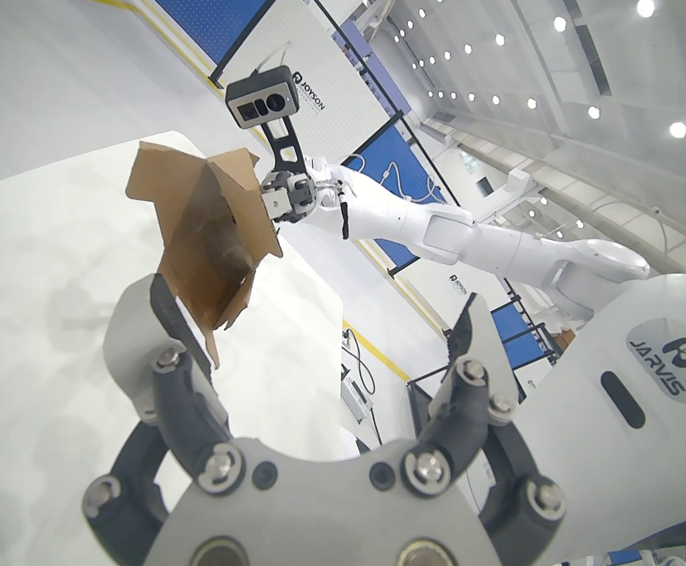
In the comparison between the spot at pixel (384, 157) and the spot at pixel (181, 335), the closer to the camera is the spot at pixel (181, 335).
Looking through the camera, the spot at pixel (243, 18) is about 2.20 m away.
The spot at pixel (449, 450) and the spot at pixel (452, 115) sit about 7.43 m from each other.
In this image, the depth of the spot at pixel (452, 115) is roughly 6.03 m.
